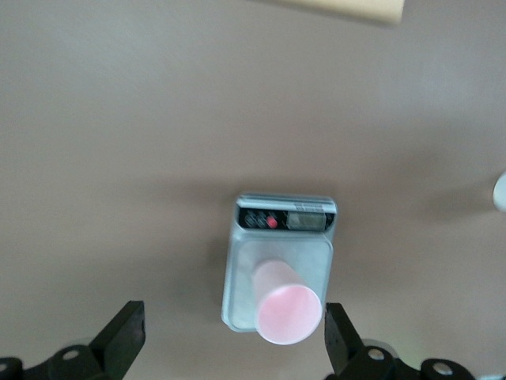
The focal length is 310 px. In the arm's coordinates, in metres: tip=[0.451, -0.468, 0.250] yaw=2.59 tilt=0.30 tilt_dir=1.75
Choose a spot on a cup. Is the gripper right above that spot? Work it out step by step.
Cup: pixel (288, 308)
Where the gripper would land: (207, 182)
Gap right in the picture ≈ 0.074 m
Gap up in the picture ≈ -0.116 m
Picture right, in the arm's axes = (cos(yaw), sin(yaw)) = (cos(2.59), sin(2.59)) = (-0.852, 0.524)
Picture up, in the arm's axes = (-sin(yaw), cos(yaw)) = (-0.524, -0.852)
Move = gap right × picture right + gap up × picture up = 0.074 × (-0.852, 0.524) + (-0.116) × (-0.524, -0.852) = (-0.002, 0.138) m
New position = tip + move = (0.451, -0.468) + (-0.002, 0.138) = (0.449, -0.330) m
Distance to move = √((-0.002)² + 0.138²) = 0.138 m
Lined up (within 0.02 m)? 0.138 ≥ 0.02, so no
